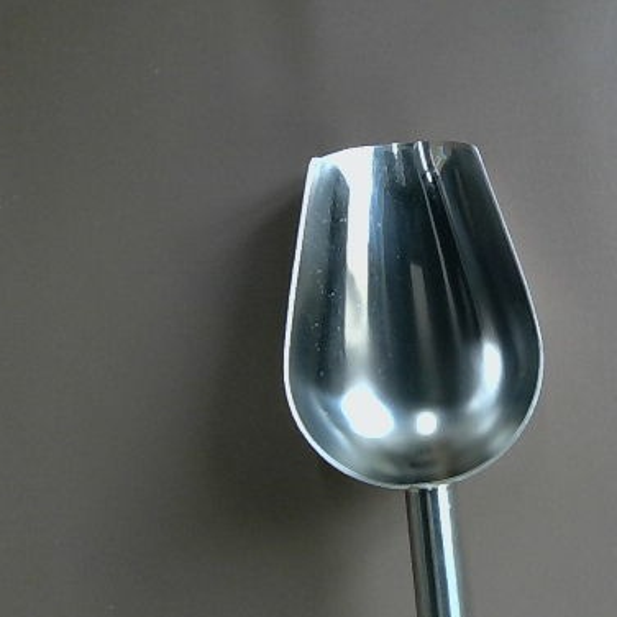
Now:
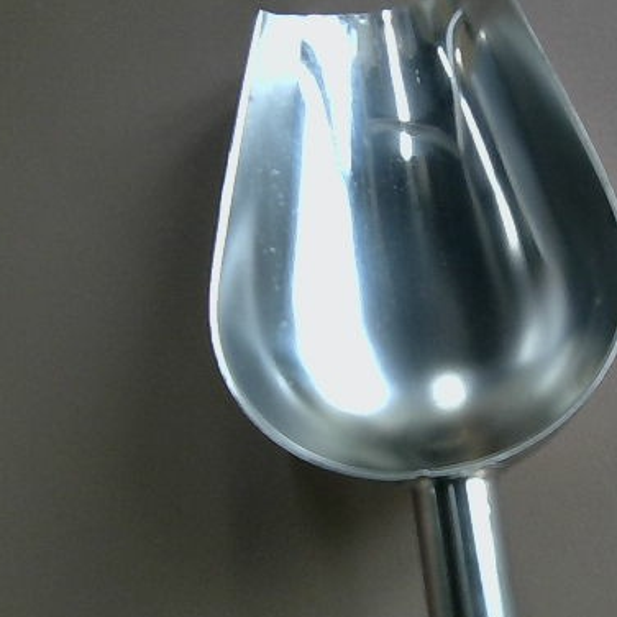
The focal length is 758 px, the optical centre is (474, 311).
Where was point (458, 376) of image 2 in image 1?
[433, 414]
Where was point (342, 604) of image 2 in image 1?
[346, 546]
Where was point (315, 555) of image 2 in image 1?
[330, 515]
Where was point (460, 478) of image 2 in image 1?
[434, 489]
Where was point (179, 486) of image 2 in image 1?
[240, 466]
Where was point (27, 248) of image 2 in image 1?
[131, 296]
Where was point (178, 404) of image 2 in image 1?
[239, 412]
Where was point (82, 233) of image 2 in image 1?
[172, 288]
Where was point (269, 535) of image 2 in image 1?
[300, 501]
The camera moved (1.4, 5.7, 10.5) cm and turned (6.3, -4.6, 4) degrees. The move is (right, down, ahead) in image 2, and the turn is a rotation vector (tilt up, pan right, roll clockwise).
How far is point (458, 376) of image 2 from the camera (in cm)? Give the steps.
Match in image 1: (433, 414)
Lens distortion: small
Corrected for the turn = (433, 414) rotated by (-6.3, 4.6, -4) degrees = (504, 501)
Parallax in y = 501 - 376 = 125 px
Pixels from centre = 501 - 311 = 190 px
Depth = (focal length · move down - pixels from centre · move ahead) / parallax = (758 · 5.7 - 190 · 10.5) / 125 = (4320.6 - 1995) / 125 = 2325.6 / 125 = 18.6 cm
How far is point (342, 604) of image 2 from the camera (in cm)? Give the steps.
Match in image 1: (346, 546)
Lens distortion: small
Corrected for the turn = (346, 546) rotated by (-6.3, 4.6, -4) degrees = (424, 645)
Parallax in x = 424 - 342 = 82 px
Pixels from centre = 424 - 474 = -50 px
Depth = (focal length · move right - pixels from centre · move ahead) / parallax = (758 · 1.4 - (-50) · 10.5) / 82 = (1061.2 - (-525)) / 82 = 1586.2 / 82 = 19.3 cm
